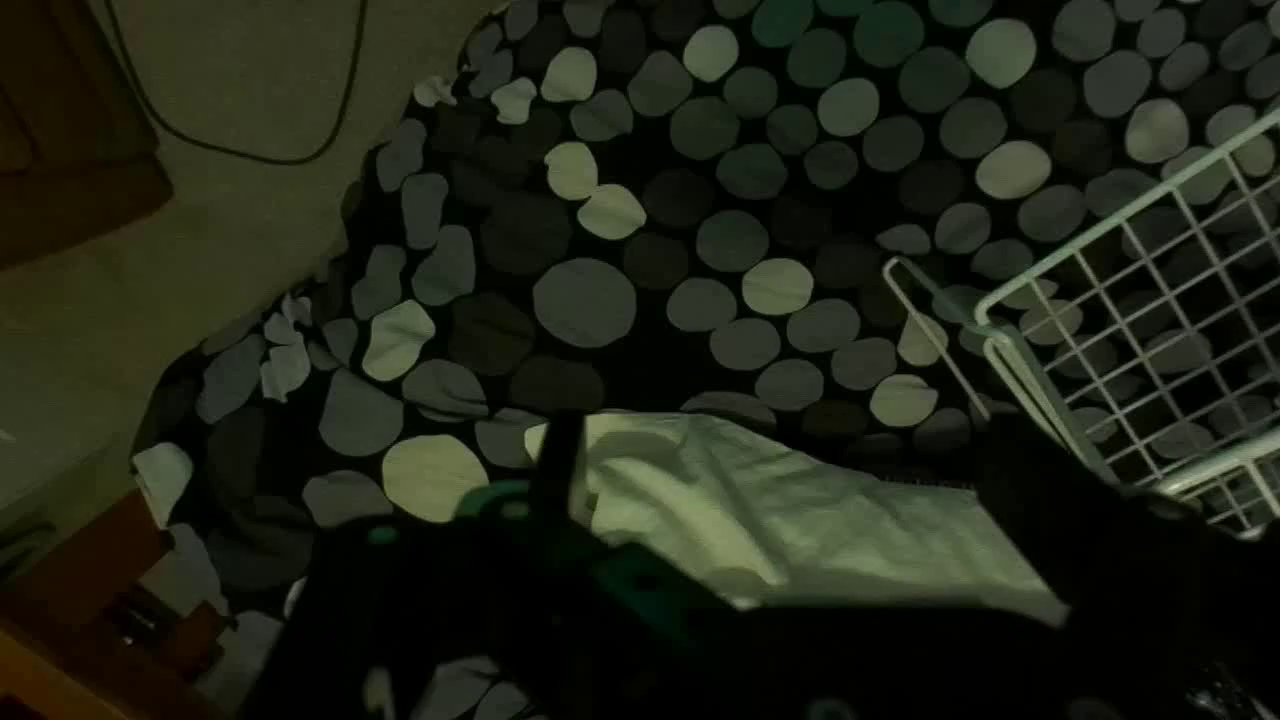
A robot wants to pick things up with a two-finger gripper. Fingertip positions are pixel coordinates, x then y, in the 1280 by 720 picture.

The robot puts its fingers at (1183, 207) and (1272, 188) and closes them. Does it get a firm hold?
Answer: No

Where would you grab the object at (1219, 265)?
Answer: [[1123, 299], [1241, 225]]

